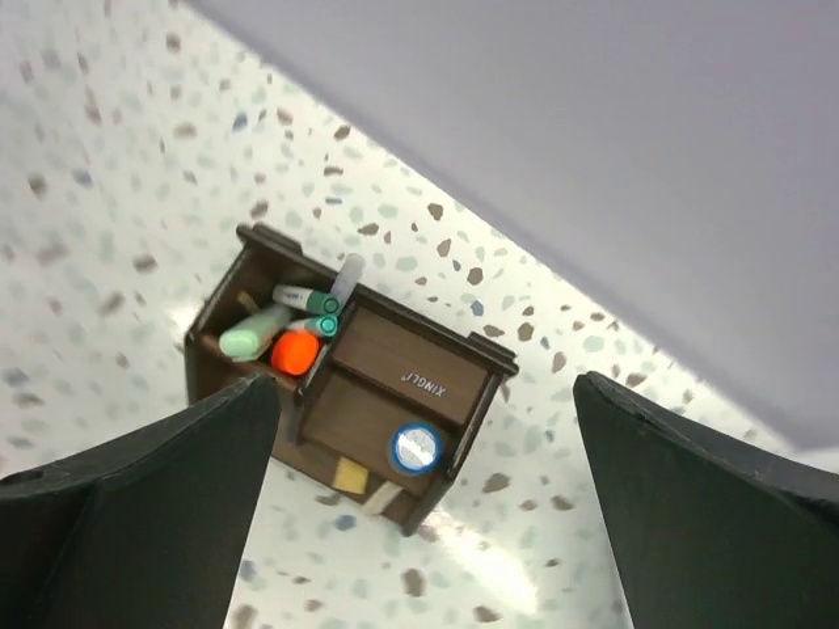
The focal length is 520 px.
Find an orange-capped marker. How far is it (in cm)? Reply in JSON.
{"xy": [295, 350], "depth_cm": 30.5}
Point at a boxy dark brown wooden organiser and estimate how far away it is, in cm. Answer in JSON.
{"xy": [348, 406], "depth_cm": 35.1}
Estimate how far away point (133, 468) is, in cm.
8.1
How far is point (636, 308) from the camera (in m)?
0.486
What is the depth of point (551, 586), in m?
0.415
